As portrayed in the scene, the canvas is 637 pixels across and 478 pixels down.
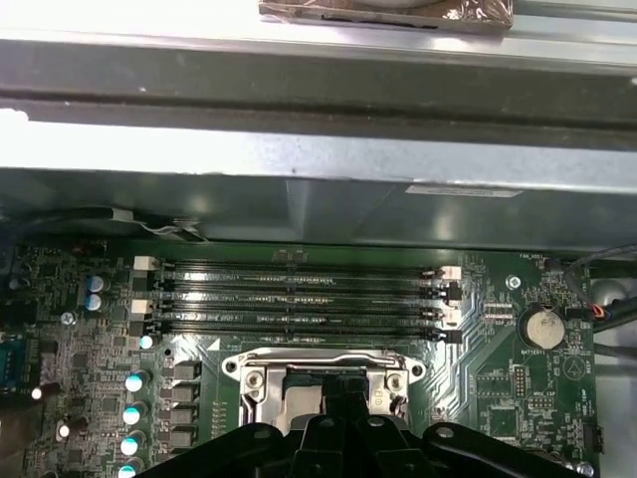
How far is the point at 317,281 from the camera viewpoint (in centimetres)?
20.3

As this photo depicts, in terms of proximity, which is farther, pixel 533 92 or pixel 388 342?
pixel 388 342

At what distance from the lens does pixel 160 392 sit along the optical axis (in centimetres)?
19.4

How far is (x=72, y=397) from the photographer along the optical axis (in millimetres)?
192

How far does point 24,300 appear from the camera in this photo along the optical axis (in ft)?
0.628

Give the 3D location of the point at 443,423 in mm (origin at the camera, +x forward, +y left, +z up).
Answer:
(113, -37, -52)

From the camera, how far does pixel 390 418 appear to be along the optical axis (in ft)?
0.389

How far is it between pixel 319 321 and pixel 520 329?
4.15 inches

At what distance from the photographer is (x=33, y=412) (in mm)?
184

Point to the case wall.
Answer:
(318, 198)

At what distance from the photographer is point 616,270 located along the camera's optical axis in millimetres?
227

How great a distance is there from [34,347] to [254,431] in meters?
0.149

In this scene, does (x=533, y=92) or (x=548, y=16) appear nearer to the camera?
(x=533, y=92)

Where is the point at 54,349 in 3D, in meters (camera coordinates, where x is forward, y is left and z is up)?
(0.193, 0.130, -0.052)

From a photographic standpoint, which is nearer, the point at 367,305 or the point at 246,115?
the point at 246,115

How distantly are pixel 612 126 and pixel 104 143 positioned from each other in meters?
0.077

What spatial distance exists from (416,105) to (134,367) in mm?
191

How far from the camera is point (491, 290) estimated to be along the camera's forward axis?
0.684 feet
